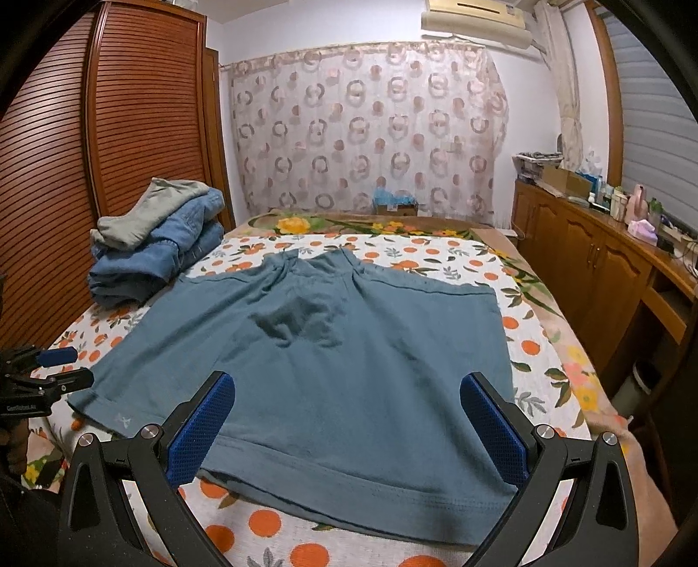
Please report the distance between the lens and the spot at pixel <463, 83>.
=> 126.0 cm
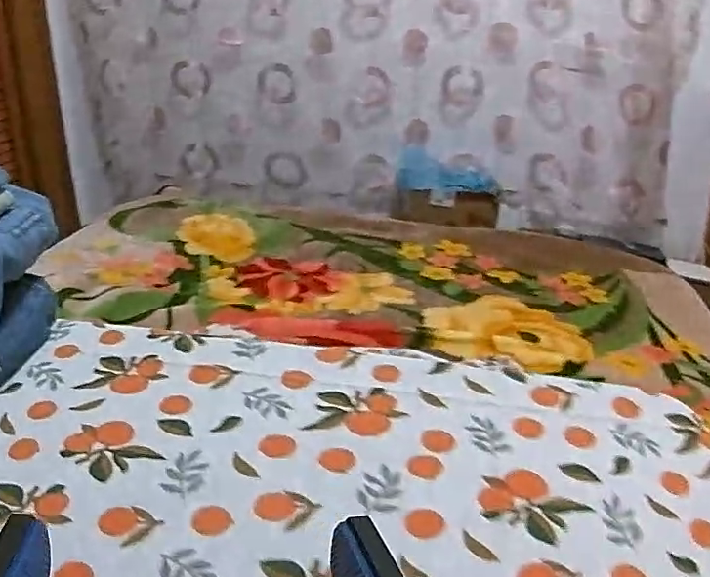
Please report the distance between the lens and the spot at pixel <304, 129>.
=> 214.4 cm
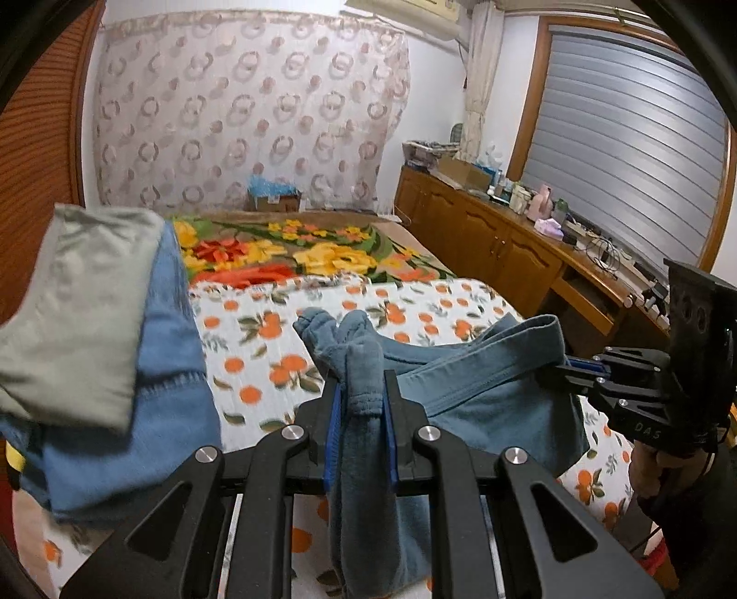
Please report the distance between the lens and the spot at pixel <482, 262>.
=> 149.9 cm
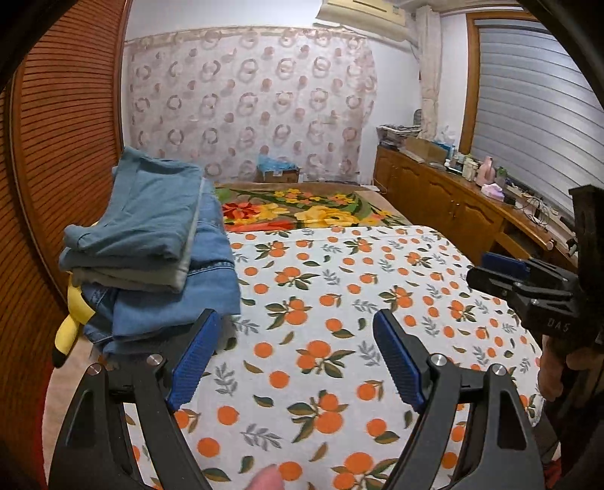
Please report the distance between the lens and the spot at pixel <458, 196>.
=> 121.0 cm
